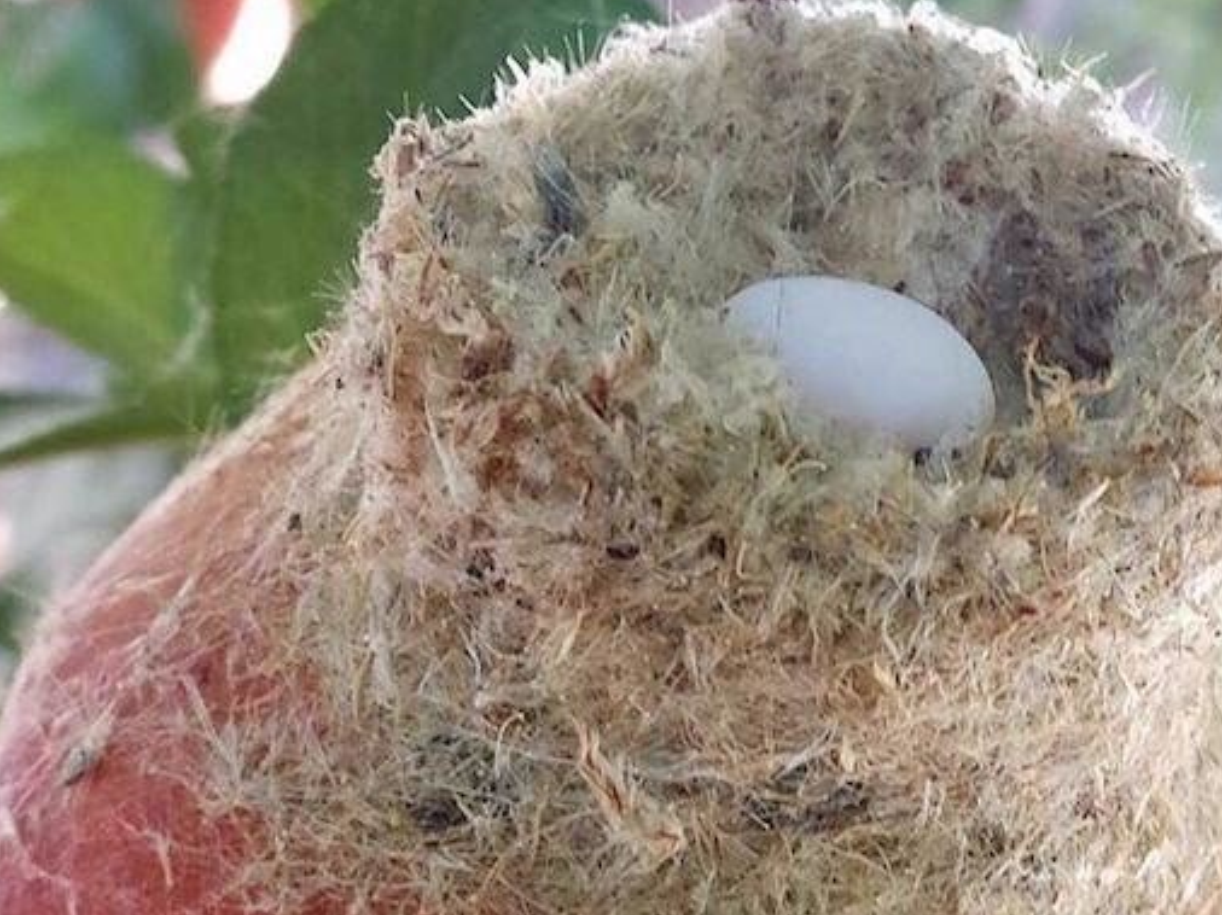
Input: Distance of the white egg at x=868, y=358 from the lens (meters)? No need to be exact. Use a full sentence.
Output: Looking through the camera, the white egg at x=868, y=358 is about 0.15 m away.
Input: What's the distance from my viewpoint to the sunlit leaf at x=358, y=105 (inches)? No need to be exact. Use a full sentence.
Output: The sunlit leaf at x=358, y=105 has a depth from the camera of 7 in.
